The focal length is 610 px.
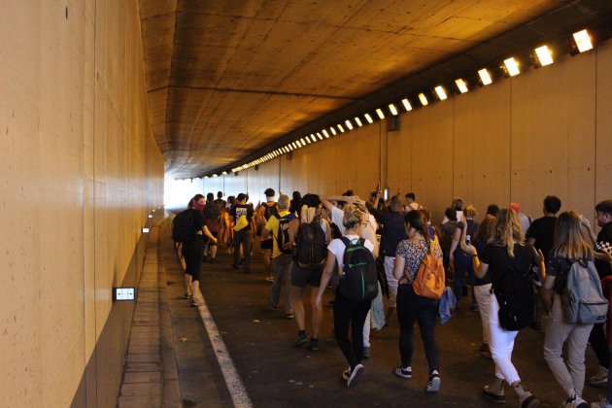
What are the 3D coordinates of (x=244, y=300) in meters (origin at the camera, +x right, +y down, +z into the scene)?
(-1.17, 1.83, 11.54)

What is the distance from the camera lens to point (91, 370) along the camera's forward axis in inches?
116

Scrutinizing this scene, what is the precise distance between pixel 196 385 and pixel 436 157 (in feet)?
37.7

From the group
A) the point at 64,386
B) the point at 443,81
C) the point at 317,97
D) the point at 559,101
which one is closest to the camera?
the point at 64,386

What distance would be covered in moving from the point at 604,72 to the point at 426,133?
6.97 m

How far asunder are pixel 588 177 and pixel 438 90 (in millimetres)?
5953

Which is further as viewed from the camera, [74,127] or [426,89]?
[426,89]

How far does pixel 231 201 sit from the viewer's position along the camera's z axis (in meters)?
18.5

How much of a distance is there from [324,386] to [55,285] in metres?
4.84

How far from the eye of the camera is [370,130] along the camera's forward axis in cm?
2106

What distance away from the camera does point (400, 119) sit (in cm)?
1870

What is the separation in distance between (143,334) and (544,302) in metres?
4.88

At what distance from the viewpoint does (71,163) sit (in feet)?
7.69

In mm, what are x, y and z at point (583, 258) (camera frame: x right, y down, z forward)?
(2486, 492, 5473)

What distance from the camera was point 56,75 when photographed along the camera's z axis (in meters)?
2.06

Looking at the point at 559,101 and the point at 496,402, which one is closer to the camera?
the point at 496,402

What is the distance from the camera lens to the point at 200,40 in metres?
12.7

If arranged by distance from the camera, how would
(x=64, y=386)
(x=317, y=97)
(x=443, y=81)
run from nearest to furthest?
(x=64, y=386) < (x=443, y=81) < (x=317, y=97)

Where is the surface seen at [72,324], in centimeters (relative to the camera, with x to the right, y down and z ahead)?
(-89, 46, 233)

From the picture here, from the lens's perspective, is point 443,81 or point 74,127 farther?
point 443,81

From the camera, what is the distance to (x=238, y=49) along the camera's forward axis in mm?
13484

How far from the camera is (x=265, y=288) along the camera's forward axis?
1320cm

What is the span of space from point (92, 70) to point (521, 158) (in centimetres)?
1100
